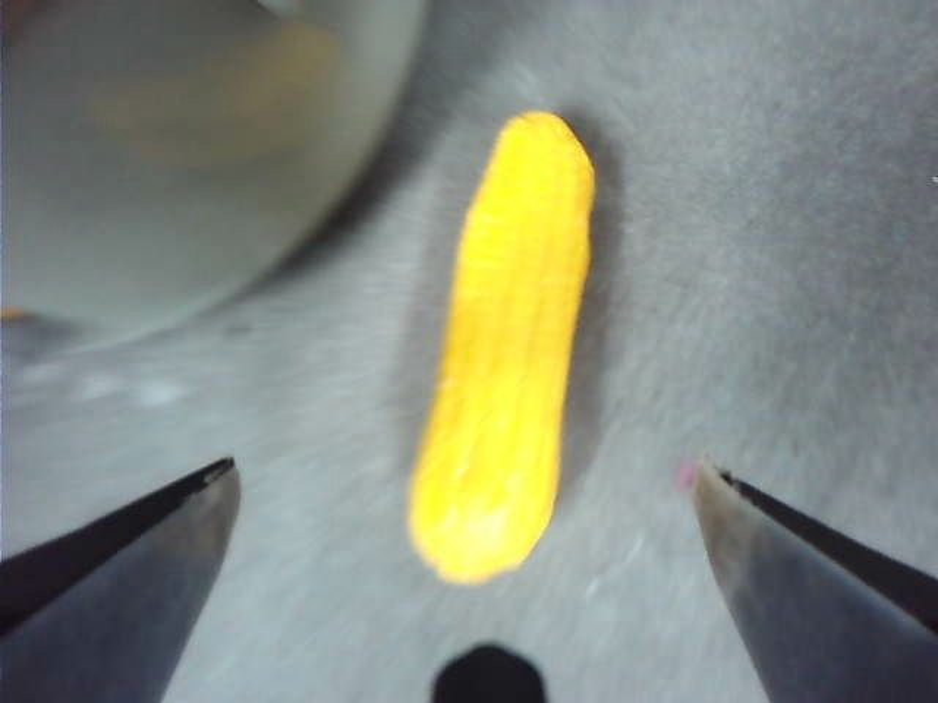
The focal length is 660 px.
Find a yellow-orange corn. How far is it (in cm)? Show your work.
Pixel: (484, 489)
Endpoints: (446, 336), (568, 361)
Apparent span = sqrt((568 - 446)^2 + (361 - 336)^2) = 125 px
Physical span: about 3.7 cm
Depth = focal length * physical span / apparent span = 660 * 3.7 / 125 = 19.5 cm
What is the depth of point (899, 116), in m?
0.21
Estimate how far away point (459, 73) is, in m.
0.23
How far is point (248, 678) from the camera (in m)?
0.22
